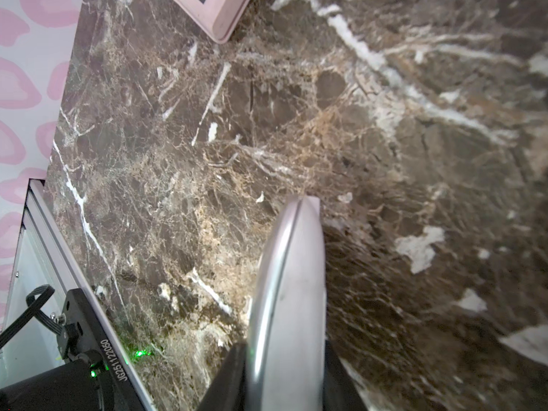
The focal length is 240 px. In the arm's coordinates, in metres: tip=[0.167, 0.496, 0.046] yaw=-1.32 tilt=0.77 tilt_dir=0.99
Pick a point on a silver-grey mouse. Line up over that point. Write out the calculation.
Silver-grey mouse: pixel (287, 293)
Where the gripper would land: (313, 330)
Gap right in the picture ≈ 0.016 m (as if seen from straight overhead; perspective puts the point's pixel left of the landing spot)
Gap up in the picture ≈ 0.028 m
Picture right, in the arm's axes = (cos(yaw), sin(yaw)) = (cos(-1.32), sin(-1.32)) = (0.248, -0.969)
Picture up, in the arm's axes = (-sin(yaw), cos(yaw)) = (0.969, 0.248)
Move = gap right × picture right + gap up × picture up = 0.016 × (0.248, -0.969) + 0.028 × (0.969, 0.248) = (0.031, -0.009) m
New position = tip + move = (0.167, 0.496) + (0.031, -0.009) = (0.198, 0.487) m
Distance to move = √(0.031² + (-0.009)²) = 0.032 m
Lined up before the move (within 0.02 m)? 0.032 ≥ 0.02, so no
